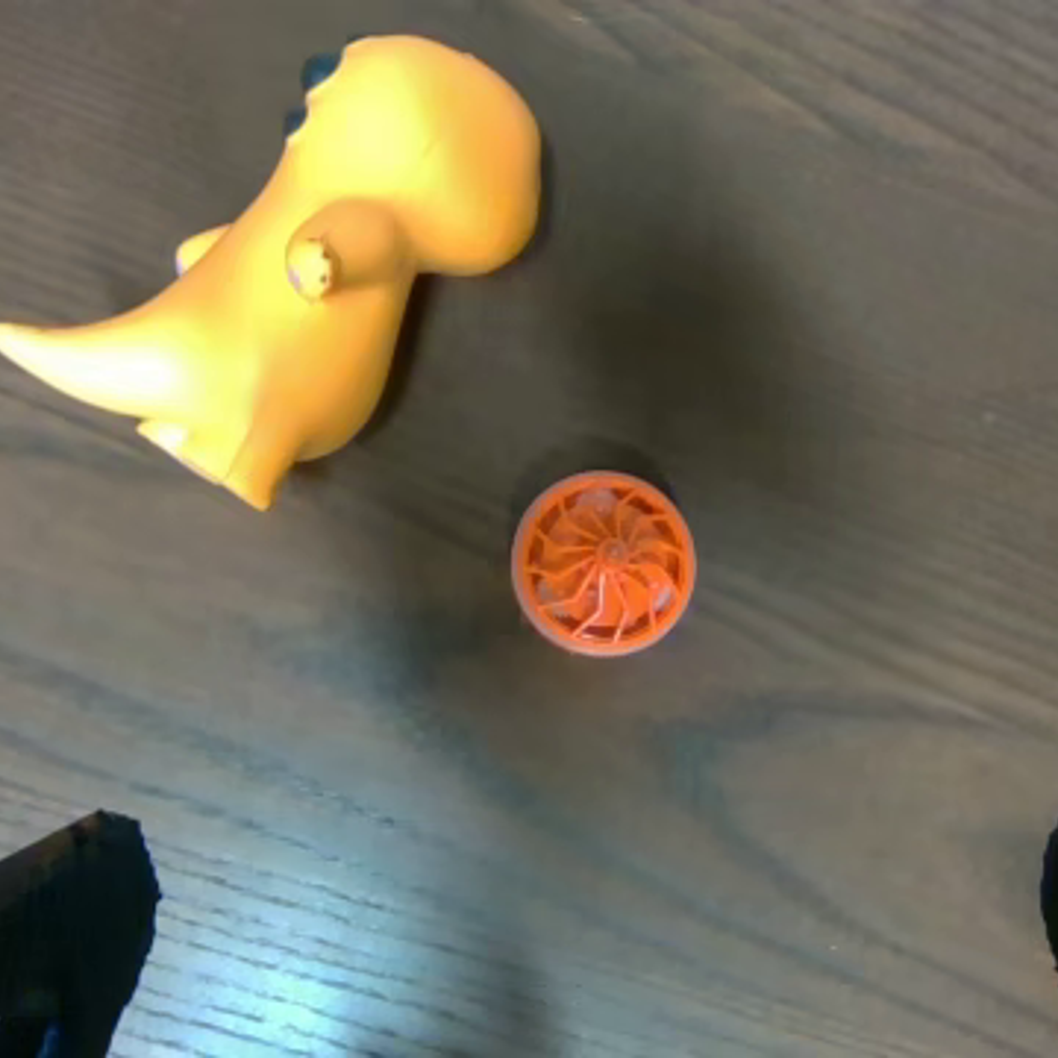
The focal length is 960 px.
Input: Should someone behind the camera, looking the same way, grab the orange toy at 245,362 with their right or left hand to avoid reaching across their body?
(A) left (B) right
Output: (A)
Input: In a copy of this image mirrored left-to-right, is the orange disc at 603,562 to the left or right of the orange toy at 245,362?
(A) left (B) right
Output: (A)
